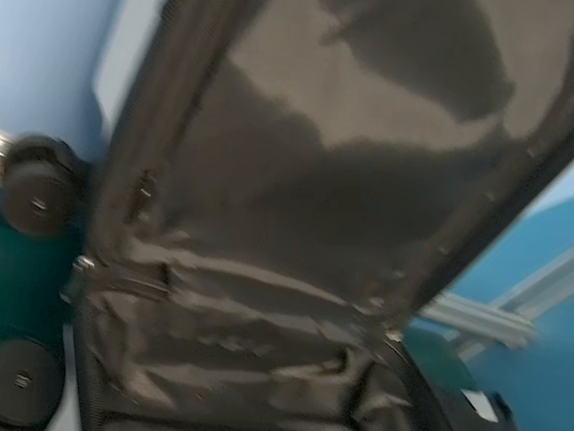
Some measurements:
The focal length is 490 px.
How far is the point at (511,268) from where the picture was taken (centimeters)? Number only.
88.4
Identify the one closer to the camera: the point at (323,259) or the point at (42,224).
point at (42,224)
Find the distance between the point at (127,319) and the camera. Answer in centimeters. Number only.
35.0
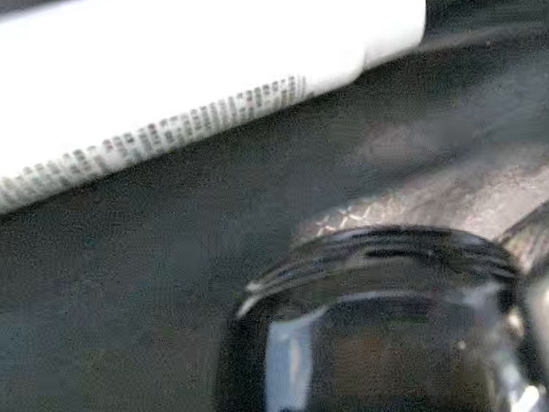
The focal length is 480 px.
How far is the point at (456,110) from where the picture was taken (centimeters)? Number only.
13.9
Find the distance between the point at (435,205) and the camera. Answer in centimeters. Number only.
13.4
